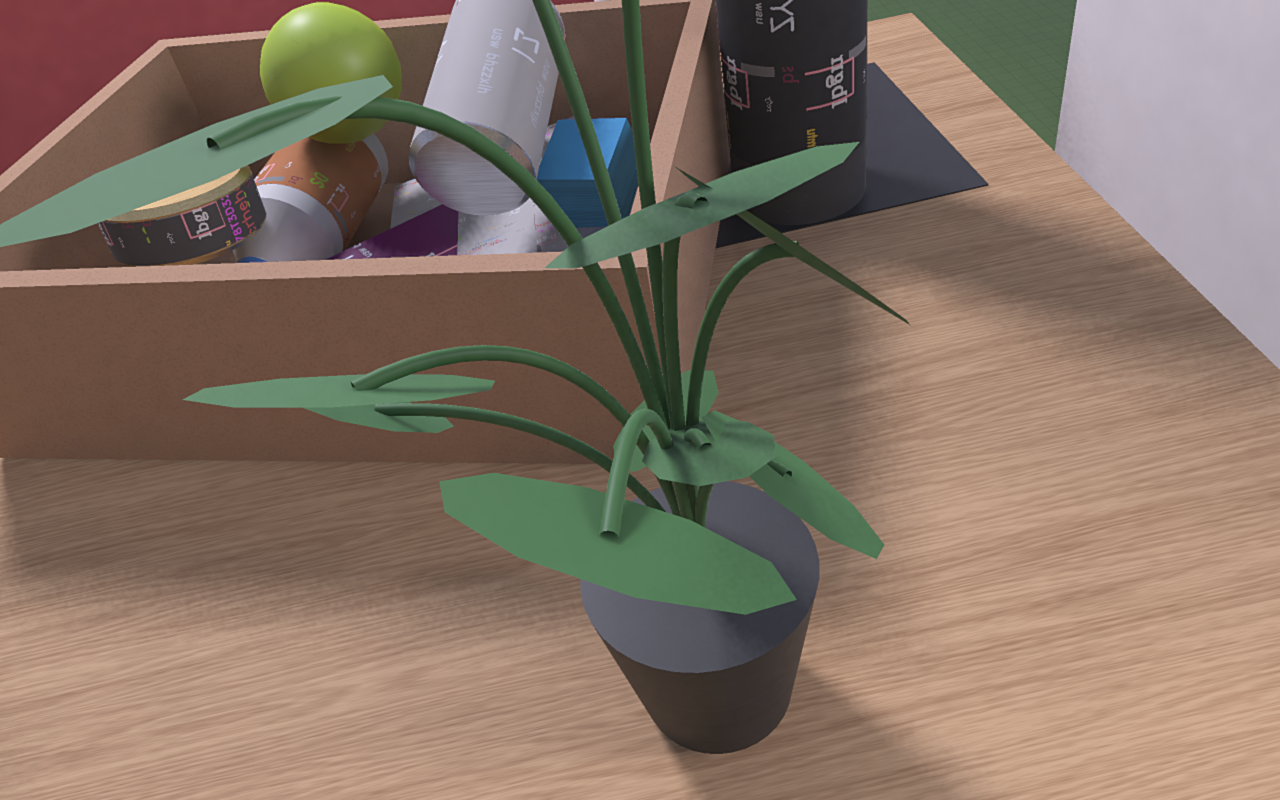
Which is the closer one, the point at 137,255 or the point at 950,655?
the point at 950,655

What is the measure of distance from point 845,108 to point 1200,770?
1.303ft

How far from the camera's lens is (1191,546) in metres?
0.423

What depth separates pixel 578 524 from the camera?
0.652 feet

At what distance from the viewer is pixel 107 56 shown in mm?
1070

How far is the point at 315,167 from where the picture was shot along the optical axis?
627mm

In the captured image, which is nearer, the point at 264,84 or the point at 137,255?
the point at 137,255

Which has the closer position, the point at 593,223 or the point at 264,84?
the point at 593,223

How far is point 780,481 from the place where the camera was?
0.267 meters

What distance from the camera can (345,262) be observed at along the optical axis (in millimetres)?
457

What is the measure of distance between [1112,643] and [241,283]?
0.404m

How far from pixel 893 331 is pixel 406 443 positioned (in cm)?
27.0

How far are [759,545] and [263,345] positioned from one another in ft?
0.887

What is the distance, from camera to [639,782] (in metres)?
0.381

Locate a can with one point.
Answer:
(188, 224)

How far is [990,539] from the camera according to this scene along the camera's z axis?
1.446 feet

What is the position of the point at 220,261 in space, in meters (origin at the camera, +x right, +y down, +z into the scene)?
(-0.296, -0.098, 0.706)

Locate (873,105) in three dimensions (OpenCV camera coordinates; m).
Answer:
(0.174, -0.219, 0.745)
